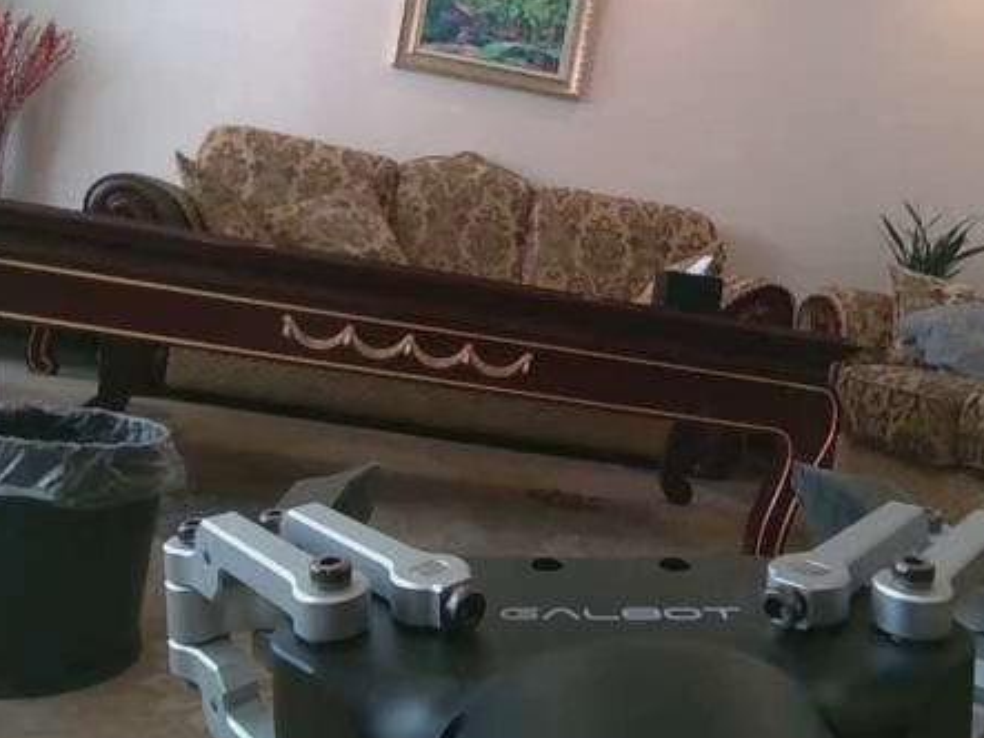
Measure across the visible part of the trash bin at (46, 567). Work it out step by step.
True size ≈ 33.4 cm
Edges: (45, 695), (48, 408)
Size in the image = √((48 - 45)² + (695 - 408)²) = 287 px
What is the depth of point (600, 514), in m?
2.10
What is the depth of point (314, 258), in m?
1.50
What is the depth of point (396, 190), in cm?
336.9
